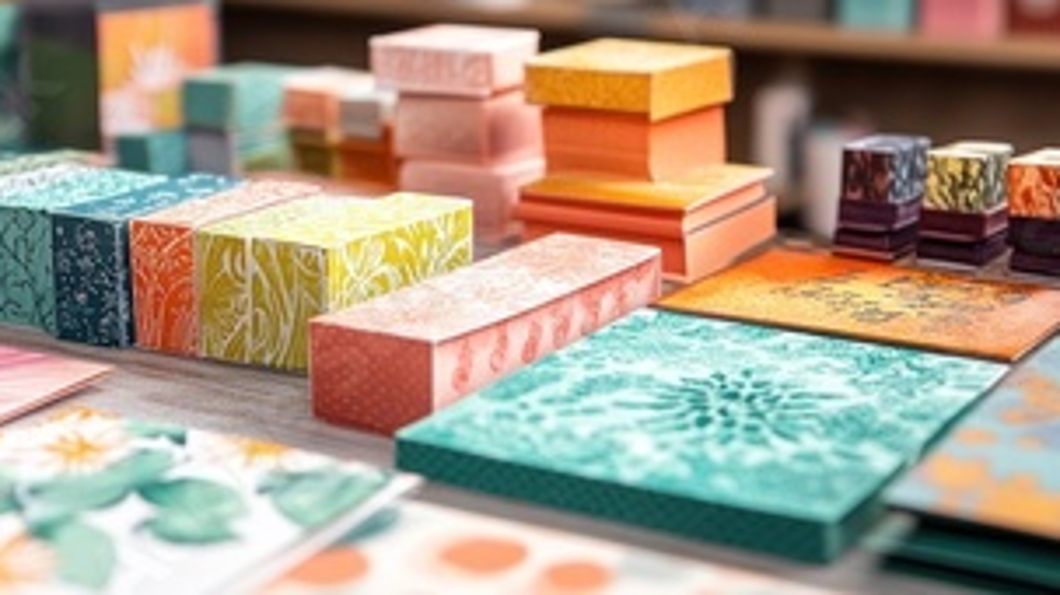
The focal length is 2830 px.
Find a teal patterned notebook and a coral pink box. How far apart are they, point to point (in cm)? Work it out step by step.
Teal patterned notebook: pixel (704, 432), depth ≈ 89.8 cm
Coral pink box: pixel (474, 330), depth ≈ 94.9 cm
Gap in the image plane ≈ 7.7 cm
Depth gap = 94.9 - 89.8 = 5.1 cm
Total distance = √(gap in the image plane² + depth gap²) = √(7.7² + 5.1²) = 9.2 cm
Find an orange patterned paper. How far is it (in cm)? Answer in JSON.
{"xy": [883, 302], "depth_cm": 105.4}
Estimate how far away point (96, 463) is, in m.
0.897
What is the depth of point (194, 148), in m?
1.354
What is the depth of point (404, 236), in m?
1.041
